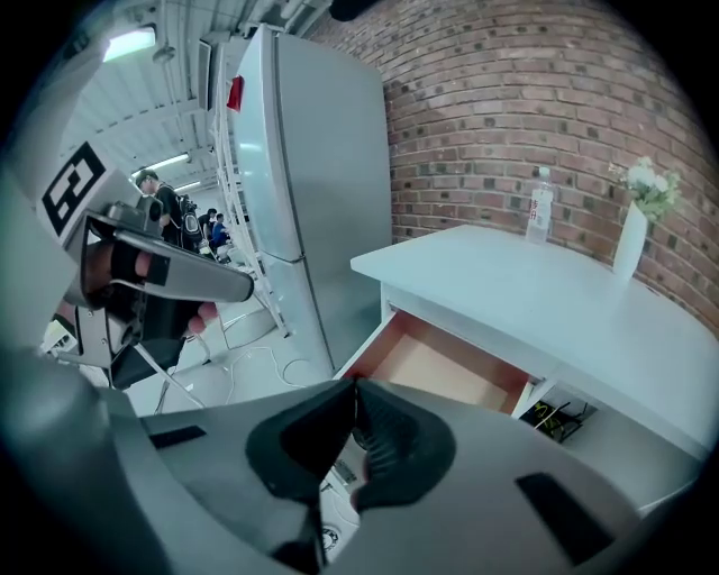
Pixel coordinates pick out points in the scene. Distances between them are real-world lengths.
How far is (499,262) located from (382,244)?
58.3cm

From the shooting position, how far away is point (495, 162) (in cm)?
40.3

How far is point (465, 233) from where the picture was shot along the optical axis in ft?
1.509

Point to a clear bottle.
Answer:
[540, 207]

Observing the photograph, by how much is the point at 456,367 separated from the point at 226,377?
1233mm

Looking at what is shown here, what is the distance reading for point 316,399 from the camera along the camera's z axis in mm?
76

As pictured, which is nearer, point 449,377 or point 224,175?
point 449,377

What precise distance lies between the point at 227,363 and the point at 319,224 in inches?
44.35

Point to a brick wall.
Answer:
(540, 90)

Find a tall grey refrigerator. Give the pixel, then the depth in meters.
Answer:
(315, 169), 0.446 meters

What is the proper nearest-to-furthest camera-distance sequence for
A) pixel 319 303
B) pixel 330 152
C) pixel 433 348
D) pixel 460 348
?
pixel 460 348, pixel 433 348, pixel 330 152, pixel 319 303

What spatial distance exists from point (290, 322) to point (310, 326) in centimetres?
34.7

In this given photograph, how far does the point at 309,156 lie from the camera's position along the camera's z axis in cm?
41.8

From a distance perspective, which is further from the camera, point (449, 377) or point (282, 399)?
point (449, 377)

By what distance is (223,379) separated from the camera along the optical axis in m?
0.837

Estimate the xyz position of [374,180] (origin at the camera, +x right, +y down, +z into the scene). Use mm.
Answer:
(65, -475, 628)

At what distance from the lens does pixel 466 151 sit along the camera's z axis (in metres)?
0.455

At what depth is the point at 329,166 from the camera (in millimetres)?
475

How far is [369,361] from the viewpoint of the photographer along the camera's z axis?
35.3cm

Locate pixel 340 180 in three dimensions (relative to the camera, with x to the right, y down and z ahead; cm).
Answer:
(-6.3, -39.5, 52.3)
